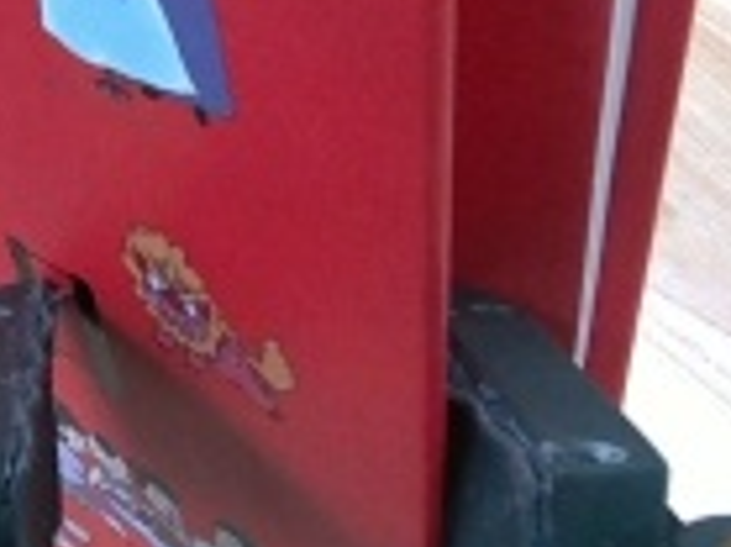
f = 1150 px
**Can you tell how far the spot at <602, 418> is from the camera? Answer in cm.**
approximately 7.8 centimeters

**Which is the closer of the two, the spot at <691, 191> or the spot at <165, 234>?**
the spot at <165, 234>

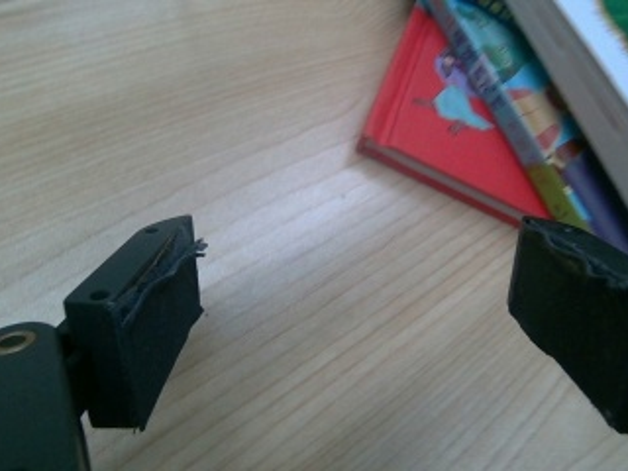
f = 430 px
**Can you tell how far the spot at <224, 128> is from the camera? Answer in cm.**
approximately 14.3 centimeters

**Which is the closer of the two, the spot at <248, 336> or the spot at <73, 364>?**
the spot at <73, 364>

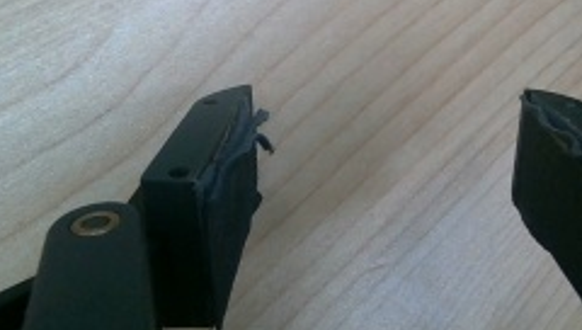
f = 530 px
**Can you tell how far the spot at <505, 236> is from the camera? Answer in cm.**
approximately 12.9 centimeters

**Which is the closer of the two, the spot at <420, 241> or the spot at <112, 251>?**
the spot at <112, 251>

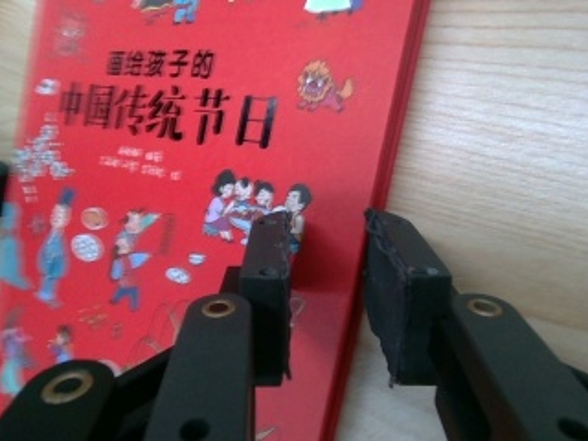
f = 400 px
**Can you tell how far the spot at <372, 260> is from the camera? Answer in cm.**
approximately 8.8 centimeters

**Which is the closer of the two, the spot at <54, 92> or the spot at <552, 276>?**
the spot at <552, 276>

